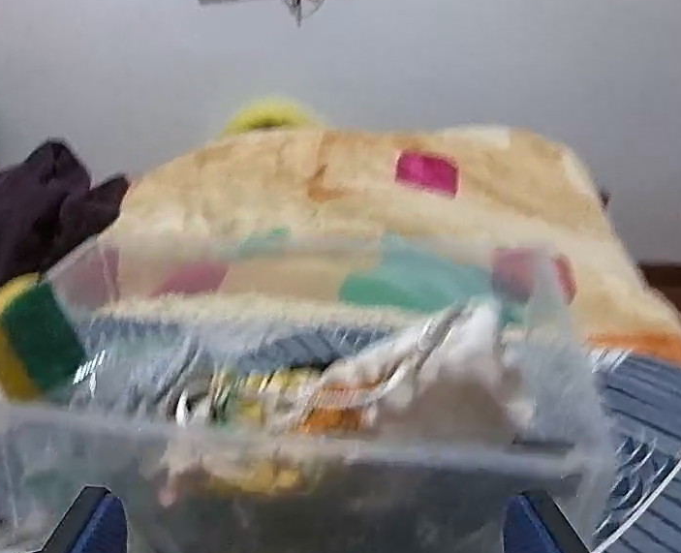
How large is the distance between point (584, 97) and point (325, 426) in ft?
5.120

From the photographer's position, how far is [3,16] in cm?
145.5

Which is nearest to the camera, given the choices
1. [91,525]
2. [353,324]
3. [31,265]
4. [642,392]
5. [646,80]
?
[91,525]

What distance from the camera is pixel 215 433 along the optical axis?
0.171 meters

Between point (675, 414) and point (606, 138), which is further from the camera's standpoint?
point (606, 138)

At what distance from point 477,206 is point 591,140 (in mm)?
1007

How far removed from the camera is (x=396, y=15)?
4.721ft

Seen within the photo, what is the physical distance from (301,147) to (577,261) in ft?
1.381

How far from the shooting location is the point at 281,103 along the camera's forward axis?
1560mm

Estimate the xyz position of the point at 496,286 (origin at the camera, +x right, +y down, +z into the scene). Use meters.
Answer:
(0.082, 0.004, 0.308)

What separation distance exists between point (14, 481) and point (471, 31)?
4.944 ft

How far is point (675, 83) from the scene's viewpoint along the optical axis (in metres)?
1.435

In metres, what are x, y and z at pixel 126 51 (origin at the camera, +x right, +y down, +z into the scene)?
(-0.578, -0.636, 1.507)

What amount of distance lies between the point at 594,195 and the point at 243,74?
40.86 inches

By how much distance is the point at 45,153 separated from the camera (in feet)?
2.824

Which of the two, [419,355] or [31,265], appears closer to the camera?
[419,355]

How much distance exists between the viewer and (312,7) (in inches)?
56.84

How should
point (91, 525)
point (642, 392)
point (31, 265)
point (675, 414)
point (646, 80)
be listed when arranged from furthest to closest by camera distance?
point (646, 80) → point (31, 265) → point (642, 392) → point (675, 414) → point (91, 525)

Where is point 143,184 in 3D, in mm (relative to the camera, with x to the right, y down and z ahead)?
(-296, -145, 873)

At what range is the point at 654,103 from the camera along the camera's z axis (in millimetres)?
1466

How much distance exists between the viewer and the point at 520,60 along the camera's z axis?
4.801 ft

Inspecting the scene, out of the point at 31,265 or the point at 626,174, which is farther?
the point at 626,174

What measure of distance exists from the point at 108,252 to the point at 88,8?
1.455m
